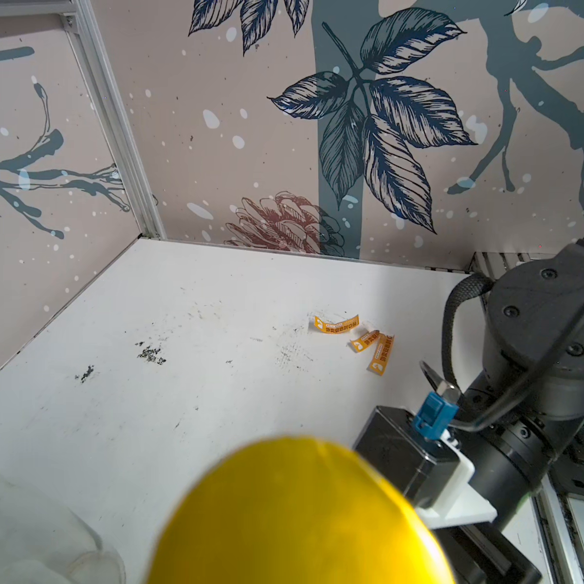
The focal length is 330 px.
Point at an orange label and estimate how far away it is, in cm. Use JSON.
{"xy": [347, 325], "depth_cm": 50.9}
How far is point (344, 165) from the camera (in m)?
0.590
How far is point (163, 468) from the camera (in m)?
0.378
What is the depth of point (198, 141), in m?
0.645
